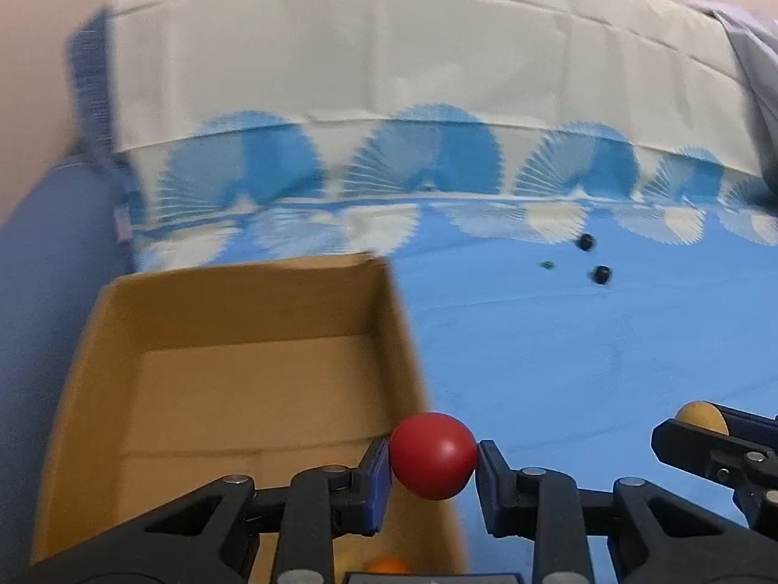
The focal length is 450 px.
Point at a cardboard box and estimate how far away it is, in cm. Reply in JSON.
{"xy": [268, 372], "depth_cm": 43.2}
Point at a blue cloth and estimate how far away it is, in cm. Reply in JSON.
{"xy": [56, 238], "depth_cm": 38.2}
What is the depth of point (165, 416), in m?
0.376
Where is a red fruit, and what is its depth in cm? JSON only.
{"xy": [433, 451], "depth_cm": 13.7}
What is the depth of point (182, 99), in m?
0.502
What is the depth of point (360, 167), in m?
0.647
